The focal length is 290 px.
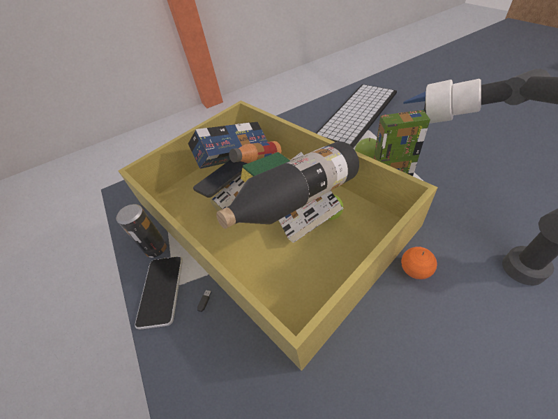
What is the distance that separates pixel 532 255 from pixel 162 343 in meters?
0.680

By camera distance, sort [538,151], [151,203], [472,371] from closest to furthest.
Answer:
[472,371], [151,203], [538,151]

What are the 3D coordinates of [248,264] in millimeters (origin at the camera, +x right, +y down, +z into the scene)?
(-66, 119, 630)

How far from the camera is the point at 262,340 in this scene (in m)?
0.524

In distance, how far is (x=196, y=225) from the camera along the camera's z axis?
0.722 metres

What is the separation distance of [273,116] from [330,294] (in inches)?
19.42

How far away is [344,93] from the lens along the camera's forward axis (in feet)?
3.486

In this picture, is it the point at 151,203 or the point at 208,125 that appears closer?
the point at 151,203

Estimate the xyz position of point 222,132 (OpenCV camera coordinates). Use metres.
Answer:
(-0.140, -0.192, 0.720)

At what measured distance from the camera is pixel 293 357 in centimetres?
45.3

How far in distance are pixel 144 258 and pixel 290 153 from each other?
468mm

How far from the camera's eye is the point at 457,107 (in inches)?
23.77

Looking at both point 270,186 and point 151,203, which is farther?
point 151,203

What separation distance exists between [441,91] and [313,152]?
0.305 m

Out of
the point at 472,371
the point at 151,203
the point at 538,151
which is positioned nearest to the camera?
the point at 472,371

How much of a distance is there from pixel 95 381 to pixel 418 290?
1.575 meters

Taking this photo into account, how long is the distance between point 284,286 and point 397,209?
12.08 inches

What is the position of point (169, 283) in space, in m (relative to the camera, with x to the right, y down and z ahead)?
(-0.231, 0.156, 0.613)

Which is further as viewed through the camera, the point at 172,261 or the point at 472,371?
the point at 172,261

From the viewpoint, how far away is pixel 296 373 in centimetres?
48.3

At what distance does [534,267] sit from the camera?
51.1 centimetres

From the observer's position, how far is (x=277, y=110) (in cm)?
283.0

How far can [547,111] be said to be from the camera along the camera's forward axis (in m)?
0.859
